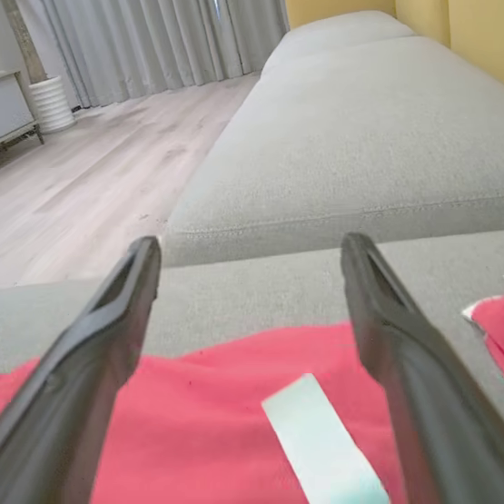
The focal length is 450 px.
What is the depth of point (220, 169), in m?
0.678
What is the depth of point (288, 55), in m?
1.619
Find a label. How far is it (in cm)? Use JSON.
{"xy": [316, 440], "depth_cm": 17.5}
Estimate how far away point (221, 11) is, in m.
3.430
